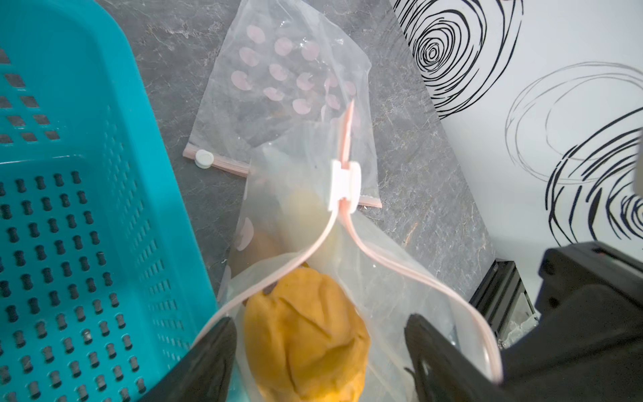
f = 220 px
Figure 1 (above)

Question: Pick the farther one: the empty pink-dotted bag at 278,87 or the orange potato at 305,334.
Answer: empty pink-dotted bag

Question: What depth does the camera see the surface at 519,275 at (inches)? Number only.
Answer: 21.2

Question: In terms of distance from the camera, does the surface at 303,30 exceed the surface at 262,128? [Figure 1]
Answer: yes

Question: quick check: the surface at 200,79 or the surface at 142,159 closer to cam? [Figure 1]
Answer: surface at 142,159

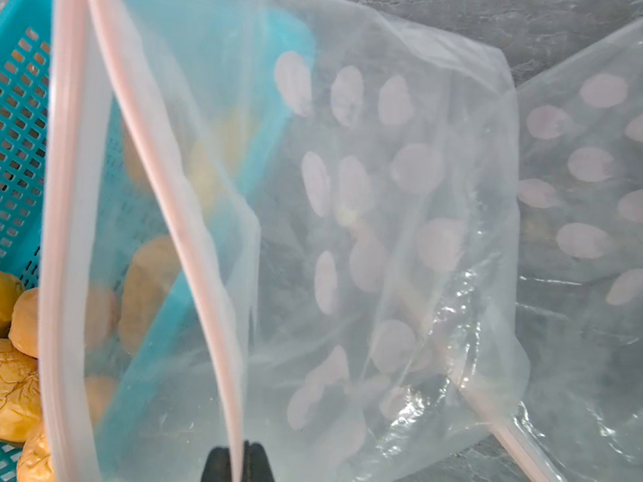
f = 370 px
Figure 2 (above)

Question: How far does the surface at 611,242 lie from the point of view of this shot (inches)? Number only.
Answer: 10.7

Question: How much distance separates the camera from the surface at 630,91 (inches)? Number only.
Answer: 11.8

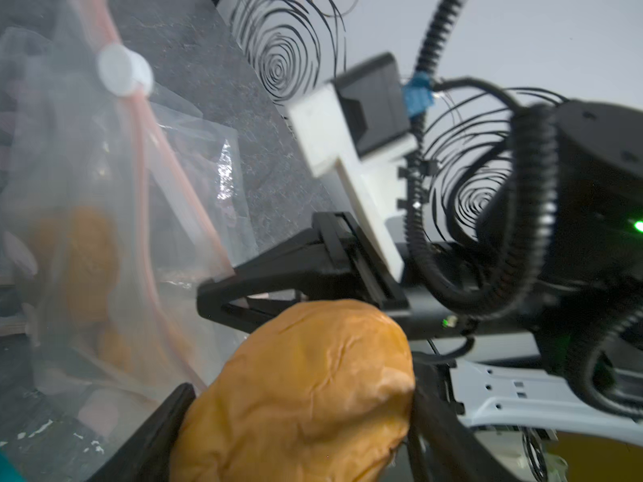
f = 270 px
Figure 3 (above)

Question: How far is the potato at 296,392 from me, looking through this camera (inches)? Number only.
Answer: 2.9

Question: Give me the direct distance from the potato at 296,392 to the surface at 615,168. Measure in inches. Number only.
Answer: 5.1

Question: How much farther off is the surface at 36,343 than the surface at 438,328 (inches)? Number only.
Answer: 1.5

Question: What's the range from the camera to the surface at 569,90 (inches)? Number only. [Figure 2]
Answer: 12.0

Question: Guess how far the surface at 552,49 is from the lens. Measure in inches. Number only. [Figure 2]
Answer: 12.5

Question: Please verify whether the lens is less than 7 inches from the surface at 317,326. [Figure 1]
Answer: yes

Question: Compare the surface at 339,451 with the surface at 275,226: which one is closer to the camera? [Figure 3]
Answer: surface at 339,451

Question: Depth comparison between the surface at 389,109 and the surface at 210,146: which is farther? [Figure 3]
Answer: surface at 210,146

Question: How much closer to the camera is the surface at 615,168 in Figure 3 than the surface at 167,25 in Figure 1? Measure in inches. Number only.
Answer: 5.2

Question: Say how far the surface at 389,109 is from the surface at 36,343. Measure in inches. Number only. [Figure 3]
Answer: 11.4

